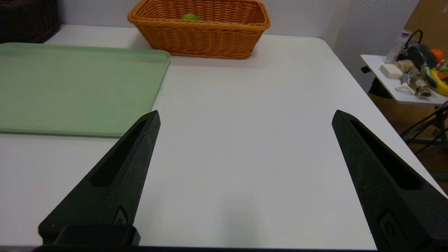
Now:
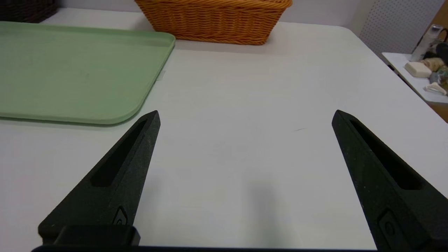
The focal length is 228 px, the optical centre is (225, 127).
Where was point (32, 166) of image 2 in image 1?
[65, 172]
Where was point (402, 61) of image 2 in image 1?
[378, 62]
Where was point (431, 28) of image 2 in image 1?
[402, 33]
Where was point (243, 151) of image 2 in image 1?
[229, 155]
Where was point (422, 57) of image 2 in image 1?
[396, 59]
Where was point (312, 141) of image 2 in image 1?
[284, 145]
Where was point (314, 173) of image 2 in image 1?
[284, 170]
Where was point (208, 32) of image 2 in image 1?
[198, 49]
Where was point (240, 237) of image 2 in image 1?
[228, 219]
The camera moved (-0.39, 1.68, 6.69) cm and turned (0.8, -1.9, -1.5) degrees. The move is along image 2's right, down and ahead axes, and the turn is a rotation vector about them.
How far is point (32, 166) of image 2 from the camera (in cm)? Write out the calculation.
Match in image 1: (65, 172)
Lens distortion: small
Corrected for the turn = (65, 172) rotated by (-0.8, 1.9, 1.5) degrees = (74, 170)
Disparity in x = 74 - 32 = 42 px
Pixels from centre = 74 - 225 = -151 px
Depth = (focal length * move right - pixels from centre * move ahead) / disparity = (228 * (-0.39) - (-151) * 6.69) / 42 = (-88.92 - (-1010.19)) / 42 = 921.27 / 42 = 21.9 cm
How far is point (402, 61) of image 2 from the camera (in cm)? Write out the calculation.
Match in image 1: (378, 62)
Lens distortion: small
Corrected for the turn = (378, 62) rotated by (-0.8, 1.9, 1.5) degrees = (390, 68)
Disparity in x = 390 - 402 = -12 px
Pixels from centre = 390 - 225 = 165 px
Depth = (focal length * move right - pixels from centre * move ahead) / disparity = (228 * (-0.39) - 165 * 6.69) / (-12) = (-88.92 - 1103.85) / (-12) = -1192.77 / (-12) = 99.4 cm
